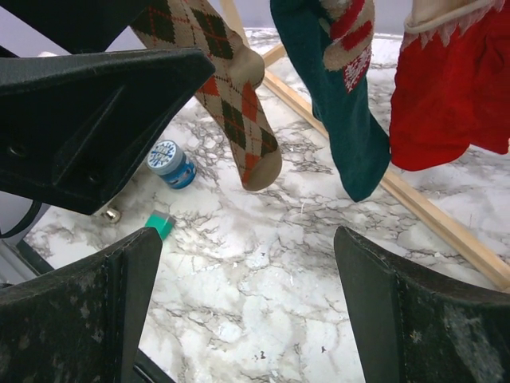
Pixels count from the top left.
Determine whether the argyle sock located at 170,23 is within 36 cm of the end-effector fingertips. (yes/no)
yes
